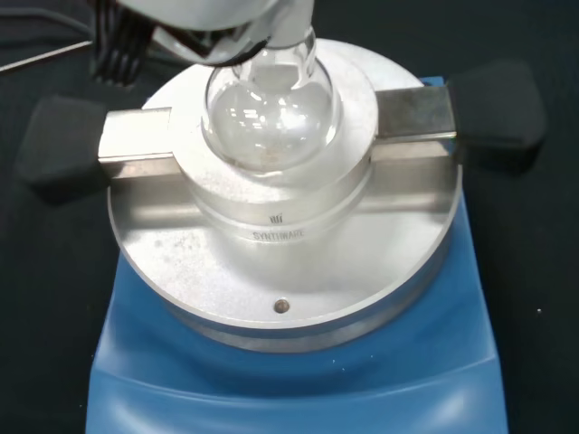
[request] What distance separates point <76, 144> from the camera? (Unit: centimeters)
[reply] 21.4 cm.
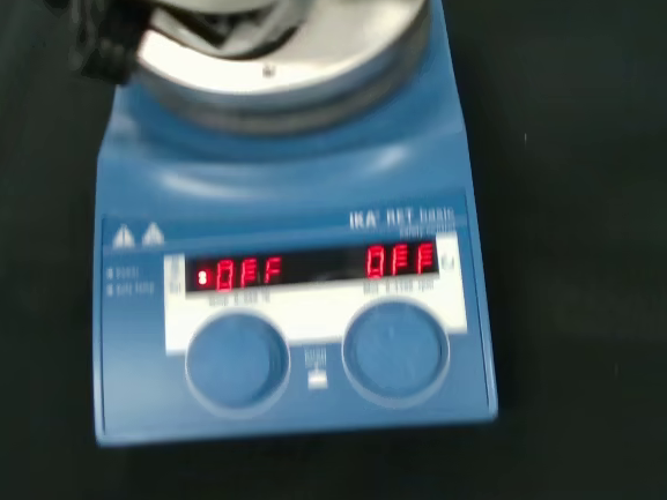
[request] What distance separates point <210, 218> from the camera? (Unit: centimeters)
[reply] 29.9 cm.
